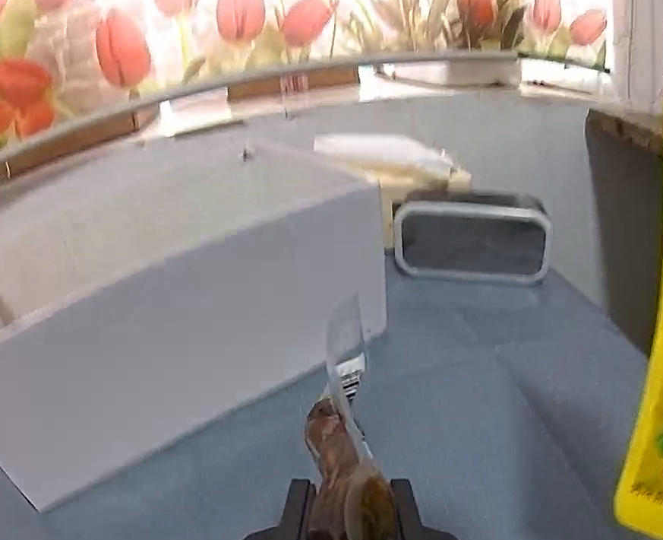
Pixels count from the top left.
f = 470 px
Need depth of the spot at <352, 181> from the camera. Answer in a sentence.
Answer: The camera sees the spot at <352, 181> at a depth of 31.6 centimetres.
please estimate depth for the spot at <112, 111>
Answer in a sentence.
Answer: The photo places the spot at <112, 111> at a depth of 49.4 centimetres.
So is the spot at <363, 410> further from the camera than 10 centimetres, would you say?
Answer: Yes
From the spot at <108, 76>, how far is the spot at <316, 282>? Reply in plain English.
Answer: Straight-line distance, the spot at <108, 76> to the spot at <316, 282>: 40.1 centimetres.
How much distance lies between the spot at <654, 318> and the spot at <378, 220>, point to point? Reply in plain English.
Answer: Straight-line distance, the spot at <654, 318> to the spot at <378, 220>: 95.0 centimetres.
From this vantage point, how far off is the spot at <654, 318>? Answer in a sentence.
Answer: From the viewpoint of this photo, the spot at <654, 318> is 90.7 centimetres away.
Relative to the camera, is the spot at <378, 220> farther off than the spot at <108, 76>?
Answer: No
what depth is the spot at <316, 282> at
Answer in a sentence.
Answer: The scene depth at the spot at <316, 282> is 29.3 centimetres.
